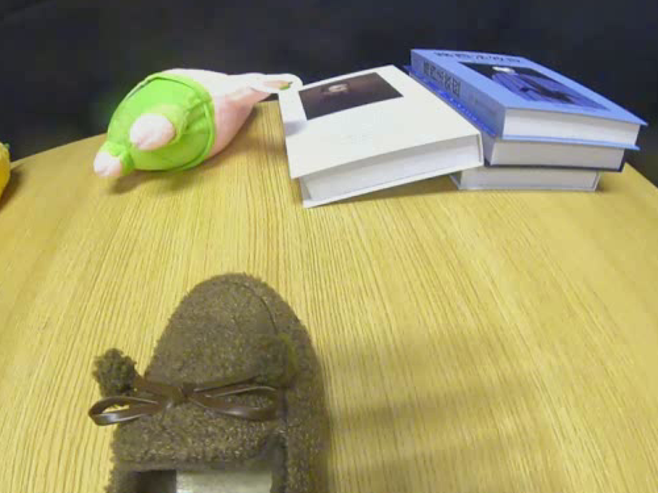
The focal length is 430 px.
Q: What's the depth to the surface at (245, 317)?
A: 19.5 cm
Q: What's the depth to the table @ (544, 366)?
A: 22.8 cm
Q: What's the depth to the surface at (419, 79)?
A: 49.8 cm
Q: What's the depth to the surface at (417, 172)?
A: 36.1 cm
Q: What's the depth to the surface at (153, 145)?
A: 35.9 cm
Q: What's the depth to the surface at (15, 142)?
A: 63.9 cm
